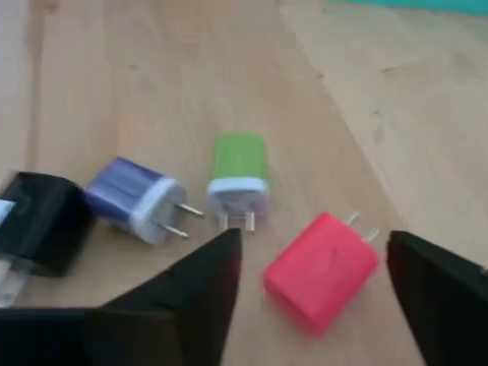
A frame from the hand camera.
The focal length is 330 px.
In photo terms, if a rope tied to the purple plug located at (135, 198) is pulled rightwards, does the purple plug located at (135, 198) move toward the centre or away from the centre?
Options: toward the centre | away from the centre
-> toward the centre
With y measured downward from the top of the image, whose center has the higher y number, the red plug located at (320, 271) or the green plug located at (237, 173)?
Options: the green plug | the red plug
-> the red plug
Would the black plug located at (28, 226) survive a crop that discards everything to the left of the gripper?
Options: no | yes
-> no
If the red plug located at (320, 271) and the purple plug located at (135, 198) swapped places, which one would move rightward in the picture, the red plug located at (320, 271) or the purple plug located at (135, 198)?
Options: the red plug | the purple plug
-> the purple plug
Supposing the image were spun a quarter turn four times, would the black plug located at (28, 226) lie to the left or right of the green plug located at (237, 173)?
Options: left | right
-> left
